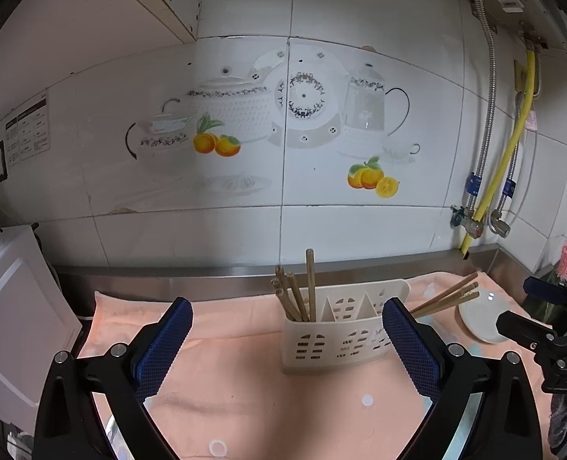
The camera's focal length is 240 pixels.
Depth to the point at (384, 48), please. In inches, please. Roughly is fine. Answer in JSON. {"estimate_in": 10}
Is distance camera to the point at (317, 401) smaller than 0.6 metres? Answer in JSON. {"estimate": true}
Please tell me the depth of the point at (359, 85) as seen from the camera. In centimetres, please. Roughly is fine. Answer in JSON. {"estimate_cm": 28}
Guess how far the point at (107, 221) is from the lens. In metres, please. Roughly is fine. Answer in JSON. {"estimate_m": 0.32}
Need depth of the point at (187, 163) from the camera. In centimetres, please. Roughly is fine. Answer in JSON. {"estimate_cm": 31}
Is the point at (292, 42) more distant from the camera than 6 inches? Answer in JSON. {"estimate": true}
